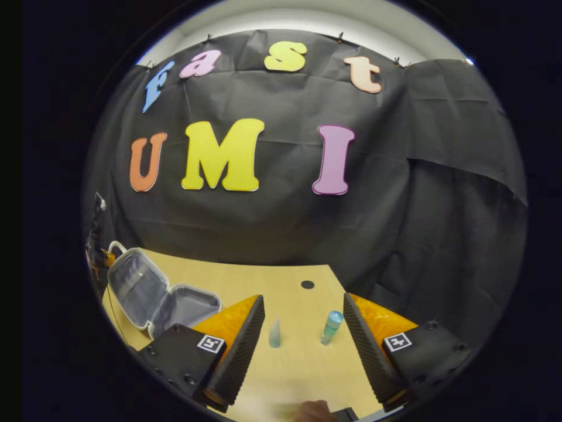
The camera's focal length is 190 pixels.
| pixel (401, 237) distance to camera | 84.1 centimetres. |
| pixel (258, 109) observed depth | 66.7 centimetres. |
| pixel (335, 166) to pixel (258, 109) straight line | 40.9 centimetres. |
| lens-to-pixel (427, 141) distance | 66.8 centimetres. |
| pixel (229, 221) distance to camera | 76.7 centimetres. |
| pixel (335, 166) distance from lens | 72.9 centimetres. |
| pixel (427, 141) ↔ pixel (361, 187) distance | 45.3 centimetres. |
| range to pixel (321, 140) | 70.3 centimetres. |
